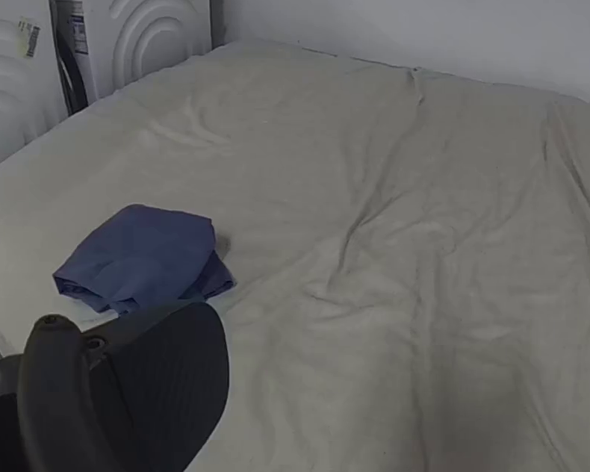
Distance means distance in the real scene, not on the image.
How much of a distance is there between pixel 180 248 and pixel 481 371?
0.398 meters

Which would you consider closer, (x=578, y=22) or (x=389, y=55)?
(x=578, y=22)

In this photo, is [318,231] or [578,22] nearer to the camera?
[318,231]

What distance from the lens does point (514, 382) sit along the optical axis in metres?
0.437

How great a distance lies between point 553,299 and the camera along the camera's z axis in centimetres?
50.6

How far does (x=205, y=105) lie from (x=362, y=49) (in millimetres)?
646

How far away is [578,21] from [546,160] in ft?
1.888

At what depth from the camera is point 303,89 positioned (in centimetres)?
105.3

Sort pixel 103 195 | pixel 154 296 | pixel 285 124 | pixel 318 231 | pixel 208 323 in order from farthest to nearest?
pixel 285 124 → pixel 103 195 → pixel 318 231 → pixel 154 296 → pixel 208 323

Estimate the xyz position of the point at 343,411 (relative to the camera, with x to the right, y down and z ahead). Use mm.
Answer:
(39, 191, 451)

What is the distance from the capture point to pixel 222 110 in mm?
974

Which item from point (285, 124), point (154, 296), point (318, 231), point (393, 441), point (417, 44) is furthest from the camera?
point (417, 44)

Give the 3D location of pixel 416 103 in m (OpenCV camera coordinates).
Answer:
(0.293, -0.324, 0.979)

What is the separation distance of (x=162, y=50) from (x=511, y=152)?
1.136 meters

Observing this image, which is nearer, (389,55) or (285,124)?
(285,124)

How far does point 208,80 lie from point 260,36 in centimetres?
54.0

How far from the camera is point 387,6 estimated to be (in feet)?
3.940

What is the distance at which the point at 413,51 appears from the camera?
1.246 metres

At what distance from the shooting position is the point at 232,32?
5.219 feet

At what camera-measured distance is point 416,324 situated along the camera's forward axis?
20.39 inches

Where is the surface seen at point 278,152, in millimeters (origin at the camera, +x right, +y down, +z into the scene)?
(-33, -157, 825)

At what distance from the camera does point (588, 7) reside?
871 millimetres

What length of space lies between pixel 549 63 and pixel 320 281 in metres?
1.024
